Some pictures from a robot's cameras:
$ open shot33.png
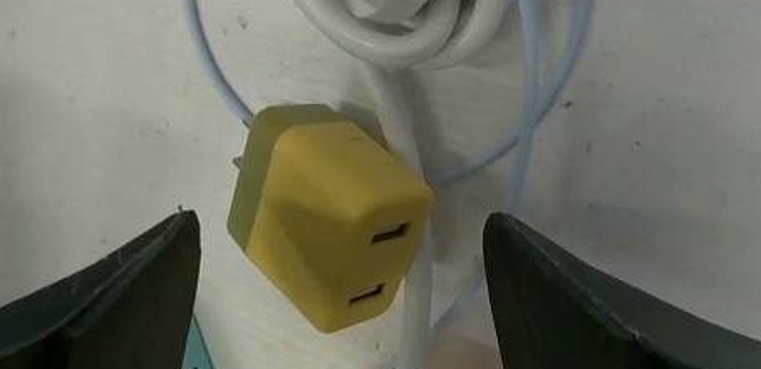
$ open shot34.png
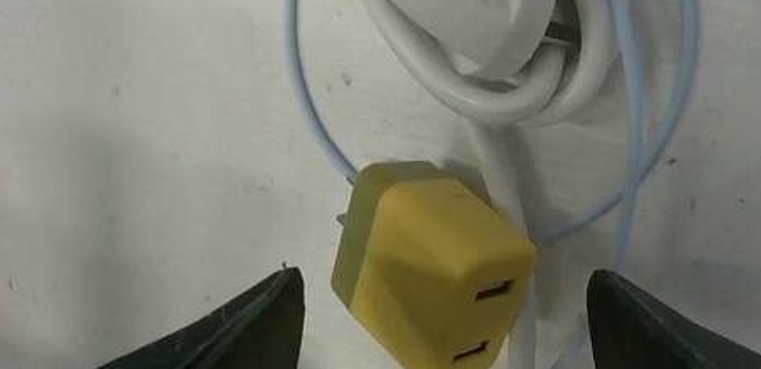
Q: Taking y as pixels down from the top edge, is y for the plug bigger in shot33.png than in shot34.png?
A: No
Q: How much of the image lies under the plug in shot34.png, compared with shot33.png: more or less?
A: Less
